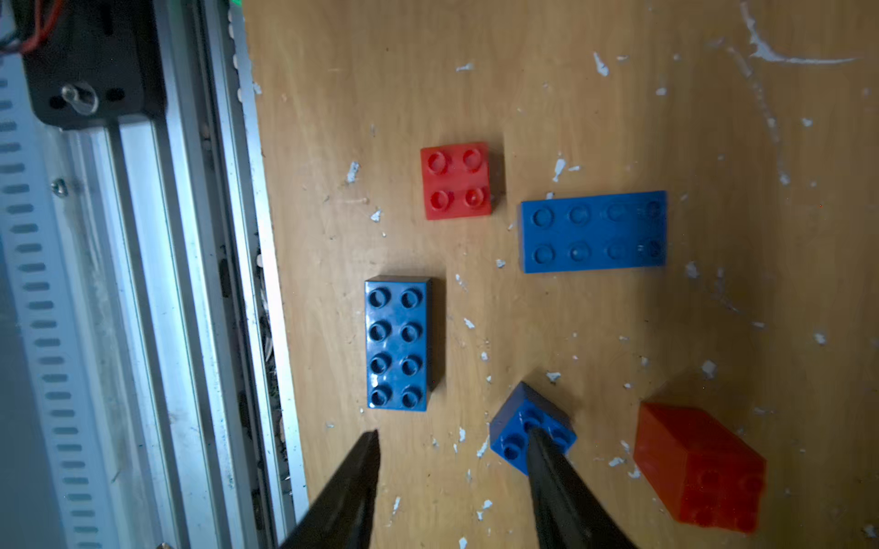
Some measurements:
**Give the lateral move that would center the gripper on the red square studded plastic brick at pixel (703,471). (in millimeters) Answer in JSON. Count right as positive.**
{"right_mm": 109}

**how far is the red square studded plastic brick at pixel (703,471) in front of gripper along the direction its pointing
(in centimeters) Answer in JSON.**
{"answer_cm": 2.0}

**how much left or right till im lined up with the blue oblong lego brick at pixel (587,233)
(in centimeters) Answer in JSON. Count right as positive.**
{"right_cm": 6.4}

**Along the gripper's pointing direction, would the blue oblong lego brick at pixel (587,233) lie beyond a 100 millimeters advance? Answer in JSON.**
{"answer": false}

